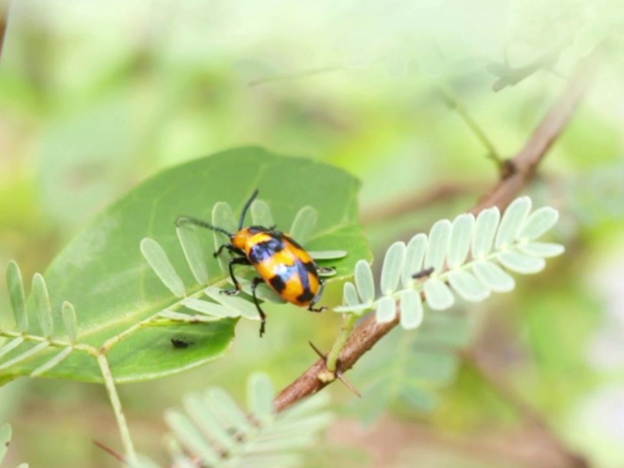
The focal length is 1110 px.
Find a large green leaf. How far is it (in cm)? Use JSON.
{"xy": [153, 215], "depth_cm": 8.5}
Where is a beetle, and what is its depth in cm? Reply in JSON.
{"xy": [270, 263], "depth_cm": 8.5}
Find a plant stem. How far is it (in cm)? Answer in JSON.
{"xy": [489, 200], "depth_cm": 9.8}
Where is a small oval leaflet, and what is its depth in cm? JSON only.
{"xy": [42, 305], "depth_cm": 7.8}
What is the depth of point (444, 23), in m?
0.09
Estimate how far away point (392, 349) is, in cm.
12.1
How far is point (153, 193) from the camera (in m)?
0.09
